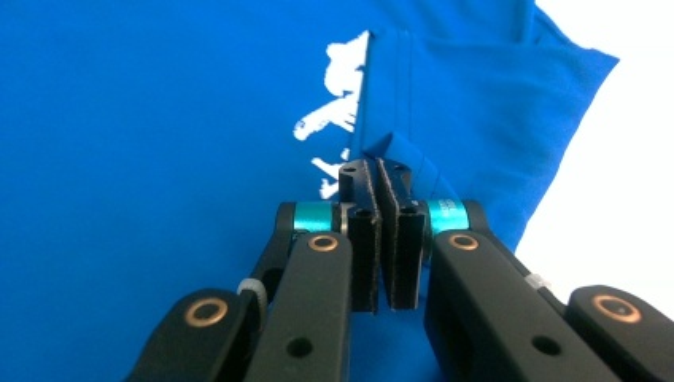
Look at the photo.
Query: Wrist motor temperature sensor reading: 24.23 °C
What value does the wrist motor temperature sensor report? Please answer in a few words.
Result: 24.23 °C
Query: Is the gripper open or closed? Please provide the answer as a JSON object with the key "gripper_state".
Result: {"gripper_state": "closed"}
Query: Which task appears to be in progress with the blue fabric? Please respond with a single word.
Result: Folding
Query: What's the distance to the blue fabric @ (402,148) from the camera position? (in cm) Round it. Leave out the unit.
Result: 12
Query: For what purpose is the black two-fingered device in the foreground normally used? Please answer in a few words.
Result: Grasping and holding objects
